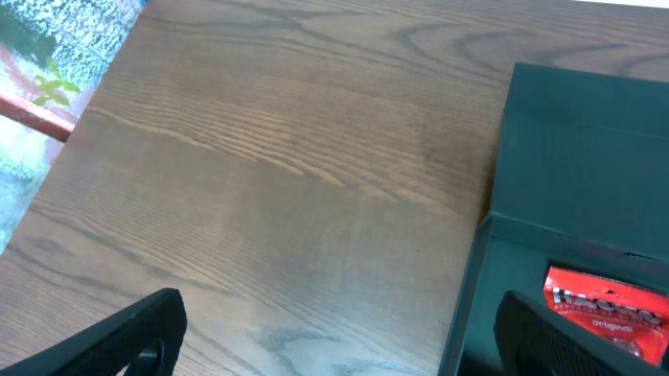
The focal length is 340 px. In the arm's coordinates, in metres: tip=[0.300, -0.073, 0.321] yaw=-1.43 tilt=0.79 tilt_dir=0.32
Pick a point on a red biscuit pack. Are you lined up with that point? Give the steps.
Red biscuit pack: pixel (621, 311)
Spot straight below the gripper: (385, 303)
Gap right in the picture ≈ 0.232 m
Gap up in the picture ≈ -0.008 m
Picture right, in the arm's axes = (cos(yaw), sin(yaw)) = (cos(-1.43), sin(-1.43)) = (0.140, -0.990)
Picture up, in the arm's axes = (-sin(yaw), cos(yaw)) = (0.990, 0.140)
Move = gap right · picture right + gap up · picture up = 0.232 · (0.140, -0.990) + (-0.008) · (0.990, 0.140) = (0.025, -0.231) m
Goal = tip + move = (0.300, -0.073) + (0.025, -0.231) = (0.325, -0.304) m
Distance to move = √(0.025² + (-0.231)²) = 0.232 m
Lined up (within 0.02 m)? 0.232 ≥ 0.02, so no
